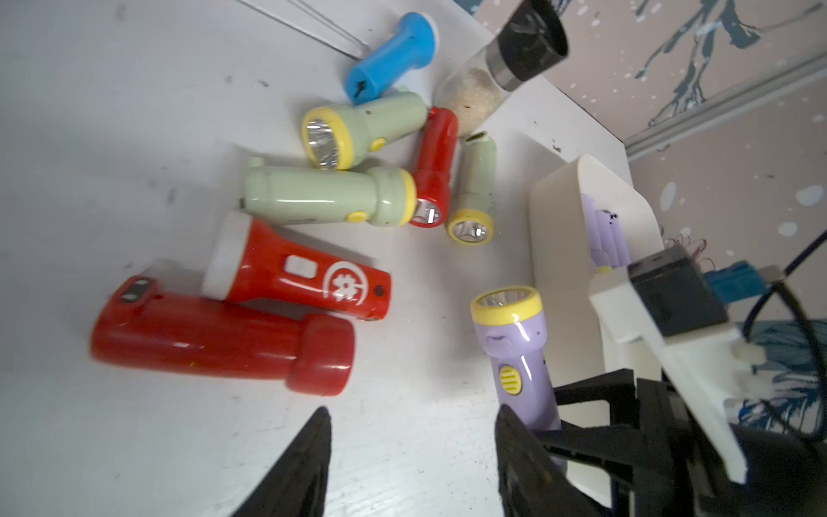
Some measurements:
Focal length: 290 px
Query: Suppose something hits the red flashlight at (432, 176) on the side next to the red torch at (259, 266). Does the red flashlight at (432, 176) move left or right in the image?
Result: Right.
Query: After img = np.fliplr(img), which side of the red torch is the red flashlight at (432, 176) on, left or right?
Result: Left.
Query: If the red torch and the red flashlight at (432, 176) swapped places, would the red torch end up closer to the camera than it is now?
Result: No.
